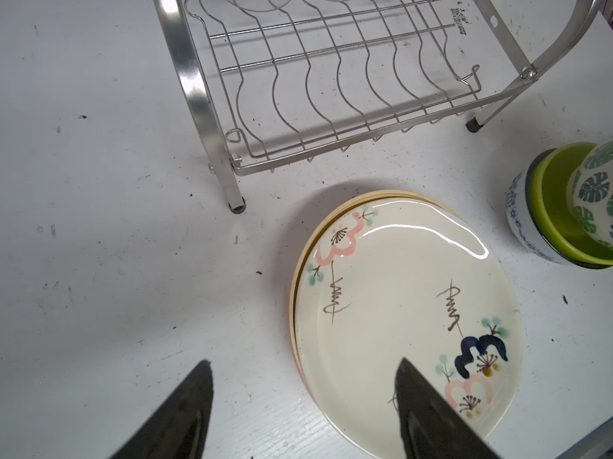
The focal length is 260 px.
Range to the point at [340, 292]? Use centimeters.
22.9
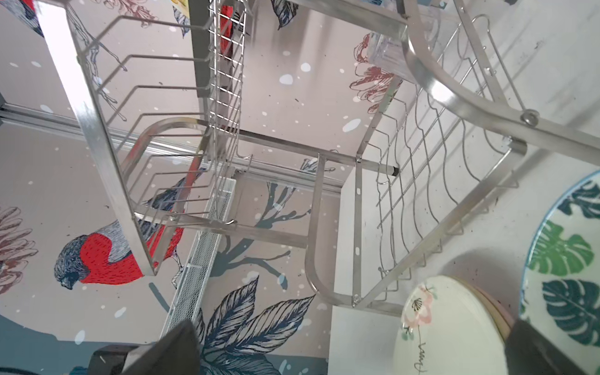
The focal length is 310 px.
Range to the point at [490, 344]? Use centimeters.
22.0
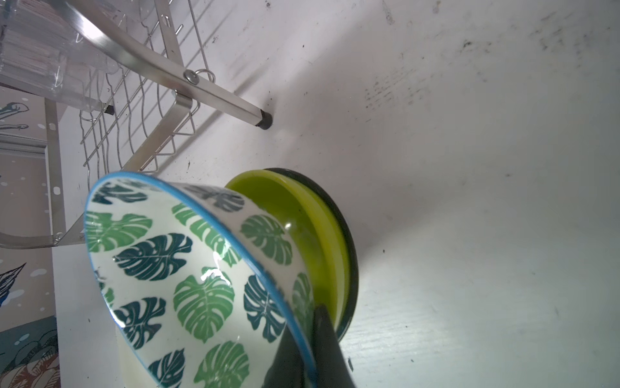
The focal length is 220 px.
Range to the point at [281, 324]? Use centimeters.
12.2
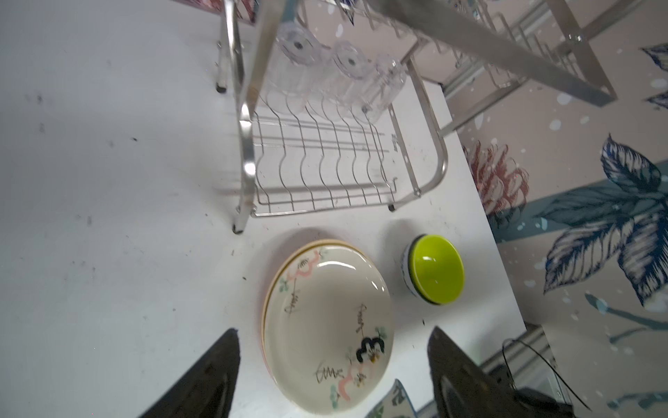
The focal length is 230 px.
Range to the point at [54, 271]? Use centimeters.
24.5
